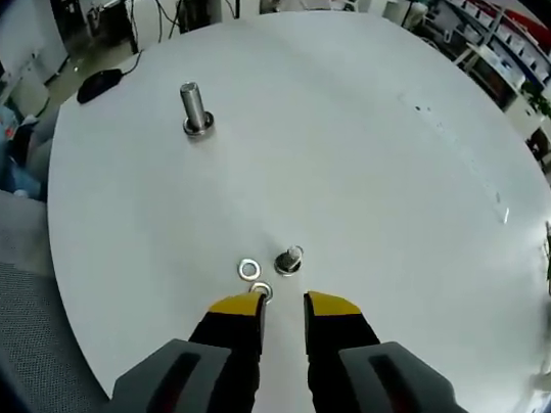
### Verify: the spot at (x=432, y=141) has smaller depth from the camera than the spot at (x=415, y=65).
yes

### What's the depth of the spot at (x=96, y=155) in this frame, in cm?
21.4

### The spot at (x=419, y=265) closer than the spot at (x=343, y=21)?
yes

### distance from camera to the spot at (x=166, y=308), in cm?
15.6

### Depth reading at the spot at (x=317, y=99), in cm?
26.6

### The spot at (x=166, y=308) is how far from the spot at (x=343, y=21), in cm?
77.1

